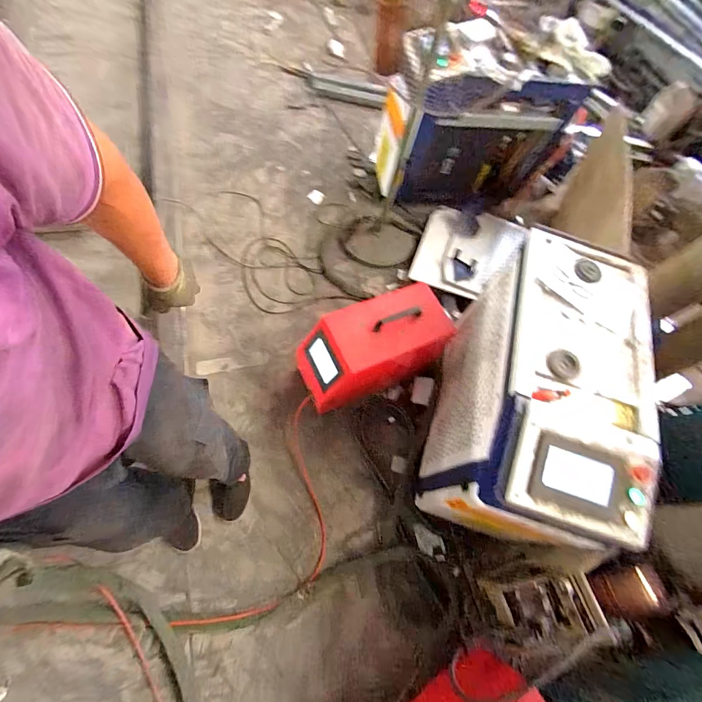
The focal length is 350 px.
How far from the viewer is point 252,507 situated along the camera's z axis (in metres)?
1.279

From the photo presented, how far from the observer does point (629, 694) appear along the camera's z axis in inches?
36.45

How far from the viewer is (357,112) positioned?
2365mm

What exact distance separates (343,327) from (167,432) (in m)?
0.791

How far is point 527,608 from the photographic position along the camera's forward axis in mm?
1009

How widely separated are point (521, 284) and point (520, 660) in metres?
1.096

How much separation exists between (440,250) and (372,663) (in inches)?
70.41

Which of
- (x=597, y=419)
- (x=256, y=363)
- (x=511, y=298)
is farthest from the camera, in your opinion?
(x=256, y=363)

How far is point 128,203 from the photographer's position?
0.397 metres

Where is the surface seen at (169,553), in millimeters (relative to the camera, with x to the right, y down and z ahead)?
(-640, 715, 1184)

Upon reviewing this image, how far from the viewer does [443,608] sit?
1154 millimetres

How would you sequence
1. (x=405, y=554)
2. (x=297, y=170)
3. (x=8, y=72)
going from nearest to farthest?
(x=8, y=72), (x=405, y=554), (x=297, y=170)

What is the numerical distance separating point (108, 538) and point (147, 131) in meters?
2.081

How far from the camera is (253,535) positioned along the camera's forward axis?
1.245 meters

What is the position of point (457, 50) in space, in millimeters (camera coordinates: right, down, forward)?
(458, -1291, 1546)

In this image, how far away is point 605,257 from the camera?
3.678 ft

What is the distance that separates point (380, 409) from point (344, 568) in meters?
0.617

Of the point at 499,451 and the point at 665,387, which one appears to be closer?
the point at 499,451

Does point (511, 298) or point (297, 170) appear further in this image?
point (297, 170)

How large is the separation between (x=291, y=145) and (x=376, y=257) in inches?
37.06

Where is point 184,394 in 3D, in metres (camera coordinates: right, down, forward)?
(-0.310, 0.081, 0.637)

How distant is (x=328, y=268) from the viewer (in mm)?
1837

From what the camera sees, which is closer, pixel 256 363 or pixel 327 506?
pixel 327 506
